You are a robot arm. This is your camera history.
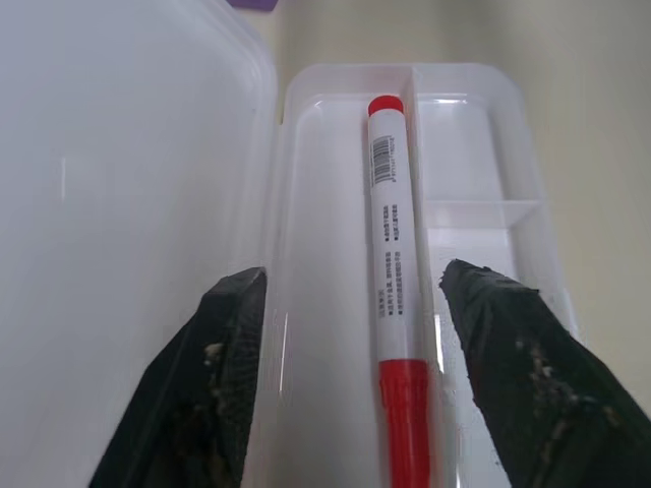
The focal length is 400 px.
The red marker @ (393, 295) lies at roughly 131 millimetres from the camera.
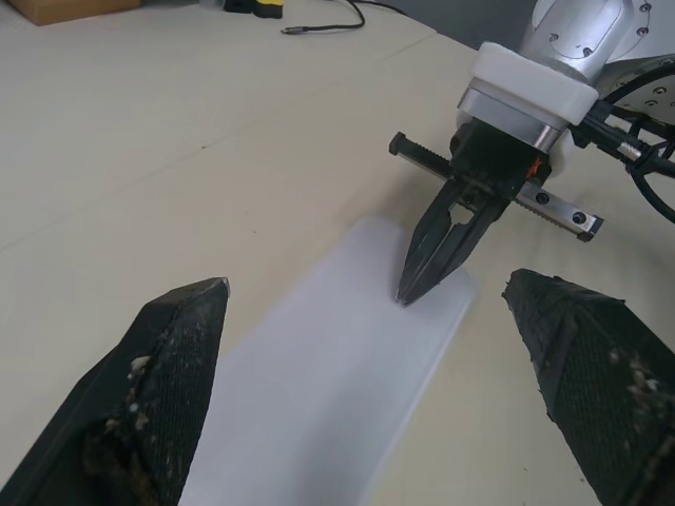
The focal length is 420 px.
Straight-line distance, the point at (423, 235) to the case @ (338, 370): 87 millimetres.
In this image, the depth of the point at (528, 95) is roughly 170 millimetres.
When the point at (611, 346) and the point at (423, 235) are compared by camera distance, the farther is the point at (423, 235).
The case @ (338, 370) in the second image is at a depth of 227 millimetres.
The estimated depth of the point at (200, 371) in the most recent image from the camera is 81 millimetres.
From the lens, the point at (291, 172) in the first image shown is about 161 millimetres away.
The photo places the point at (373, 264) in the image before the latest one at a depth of 145 millimetres.
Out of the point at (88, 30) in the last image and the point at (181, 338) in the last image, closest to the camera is the point at (181, 338) in the last image.
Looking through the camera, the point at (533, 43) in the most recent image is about 214 millimetres away.
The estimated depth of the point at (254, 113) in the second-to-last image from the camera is 172 millimetres.
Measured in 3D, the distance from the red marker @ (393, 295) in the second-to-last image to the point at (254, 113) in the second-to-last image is 99 millimetres.
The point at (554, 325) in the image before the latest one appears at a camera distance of 70 millimetres.
